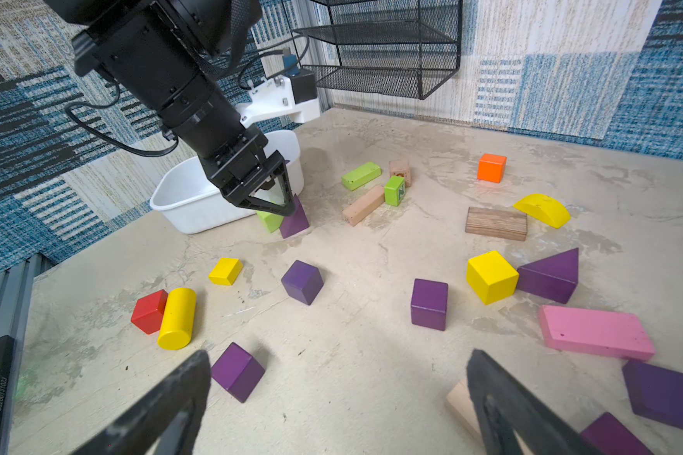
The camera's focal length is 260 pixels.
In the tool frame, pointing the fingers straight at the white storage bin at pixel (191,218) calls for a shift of 23.1 centimetres left and 8.8 centimetres down.
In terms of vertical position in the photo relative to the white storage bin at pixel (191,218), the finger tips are further down.
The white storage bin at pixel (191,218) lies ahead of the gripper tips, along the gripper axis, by 29.7 centimetres.
